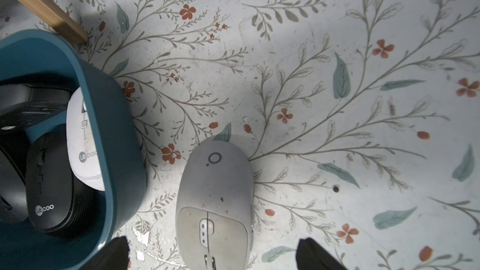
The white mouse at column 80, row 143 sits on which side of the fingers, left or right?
Left
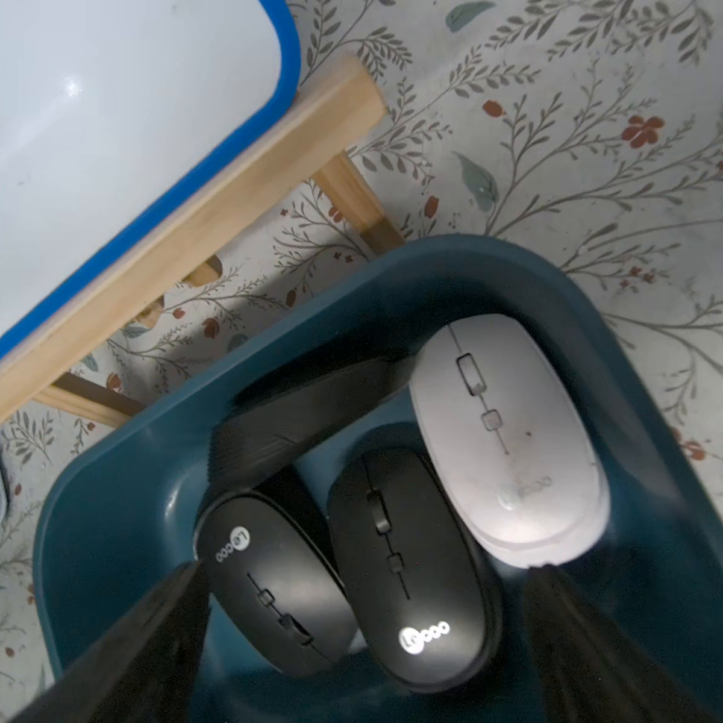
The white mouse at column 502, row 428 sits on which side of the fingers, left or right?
Right
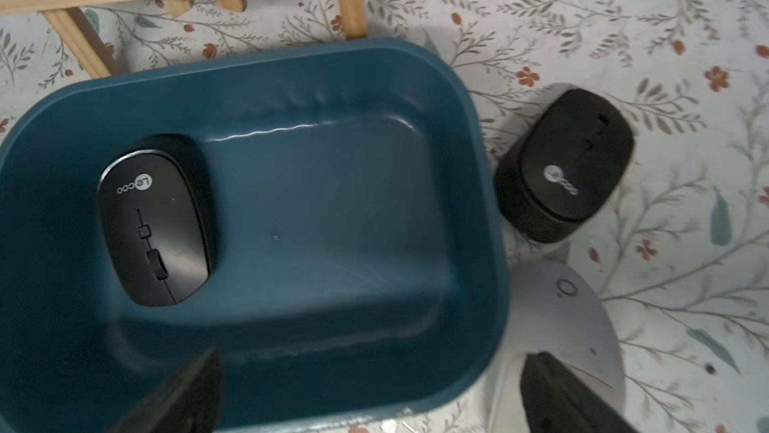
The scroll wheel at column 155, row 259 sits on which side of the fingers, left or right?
Left
